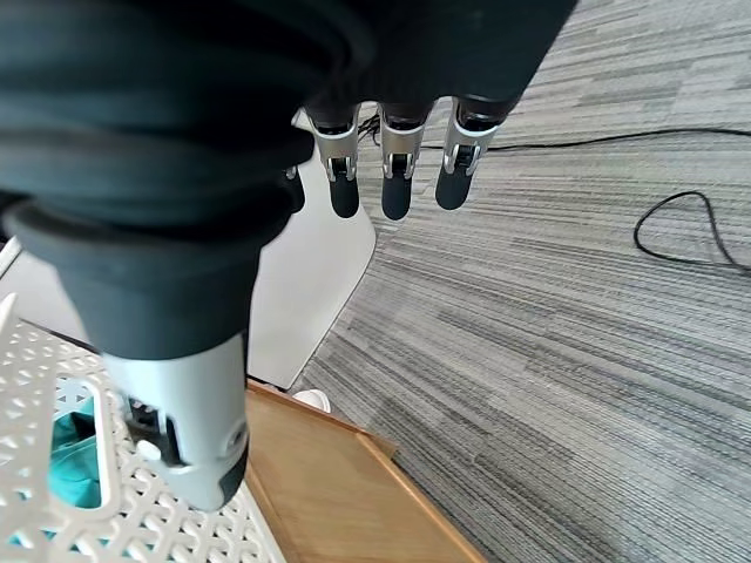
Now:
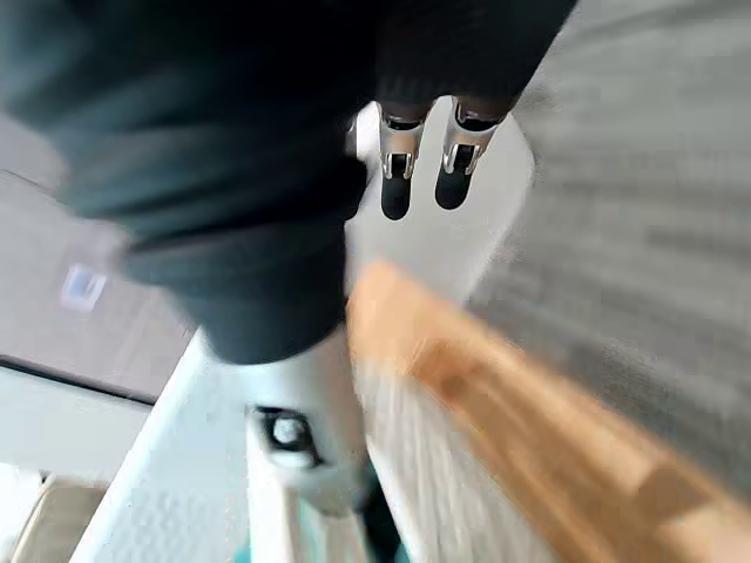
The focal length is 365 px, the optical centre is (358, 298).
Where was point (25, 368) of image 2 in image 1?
out of view
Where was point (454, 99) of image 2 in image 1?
on the gripper
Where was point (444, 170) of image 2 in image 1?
on the gripper
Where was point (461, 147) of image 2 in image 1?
on the gripper
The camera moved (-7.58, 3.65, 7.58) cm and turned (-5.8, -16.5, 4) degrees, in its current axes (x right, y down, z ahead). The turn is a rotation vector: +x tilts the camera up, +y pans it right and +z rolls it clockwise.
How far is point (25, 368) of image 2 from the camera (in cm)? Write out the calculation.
In image 1: out of view, so can't triangulate
Depth by eye ≈ 102.6 cm
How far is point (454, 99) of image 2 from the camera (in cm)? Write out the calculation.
In image 1: it moves with the camera, so can't triangulate
Depth by eye ≈ 12.2 cm
